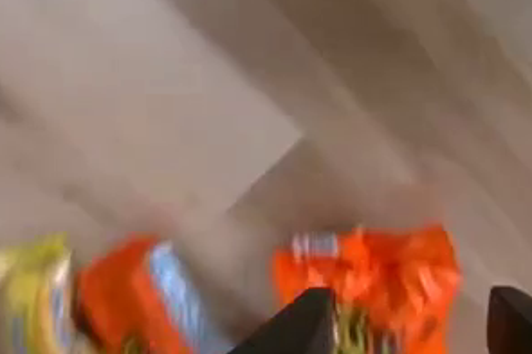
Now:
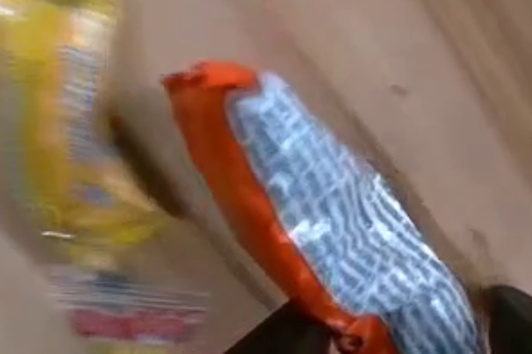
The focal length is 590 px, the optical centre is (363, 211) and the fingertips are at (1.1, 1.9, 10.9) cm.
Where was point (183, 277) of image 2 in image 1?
out of view
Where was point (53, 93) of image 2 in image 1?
[42, 315]
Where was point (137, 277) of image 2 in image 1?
out of view
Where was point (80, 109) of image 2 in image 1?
[58, 319]
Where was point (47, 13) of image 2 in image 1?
[35, 274]
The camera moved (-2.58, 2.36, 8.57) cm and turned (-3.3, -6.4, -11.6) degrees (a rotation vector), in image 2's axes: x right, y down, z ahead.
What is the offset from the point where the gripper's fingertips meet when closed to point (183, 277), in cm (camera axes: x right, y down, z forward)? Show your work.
Match in image 1: out of view, so can't triangulate
Estimated depth ≈ 12.3 cm
Right of the camera = (x − centre x) × depth ÷ focal length = (183 − 363) × 12.3 ÷ 590 = -3.8 cm
Down from the camera = (y − centre y) × depth ÷ focal length = (277 − 211) × 12.3 ÷ 590 = 1.4 cm
Offset = (right, down, depth) − fingertips = (-3.8, 1.4, 12.3) − (1.1, 1.9, 10.9) = (-4.9, -0.5, 1.4) cm
Is that point where the fingertips would close? maybe
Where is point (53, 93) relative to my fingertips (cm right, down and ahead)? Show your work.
Match in image 1: (42, 315)
Lens distortion: small
With the camera's turn undone = (42, 315) rotated by (3.3, 6.4, 11.6) degrees = (114, 220)
Shift in y = 220 − 93 = 127 px
Pixels from centre = 220 − 211 = 9 px
Depth = (focal length × move down − pixels from centre × move ahead) ÷ shift = (590 × 2.36 − 9 × 8.57) ÷ 127 = (1392.4 − 77.13) ÷ 127 = 1315.27 ÷ 127 = 10.4 cm
Right of the camera = (x − centre x) × depth ÷ focal length = (53 − 363) × 10.4 ÷ 590 = -5.5 cm
Down from the camera = (y − centre y) × depth ÷ focal length = (93 − 211) × 10.4 ÷ 590 = -2.1 cm
Offset = (right, down, depth) − fingertips = (-5.5, -2.1, 10.4) − (1.1, 1.9, 10.9) = (-6.6, -4.0, -0.5) cm
Is that point where the fingertips would close? no
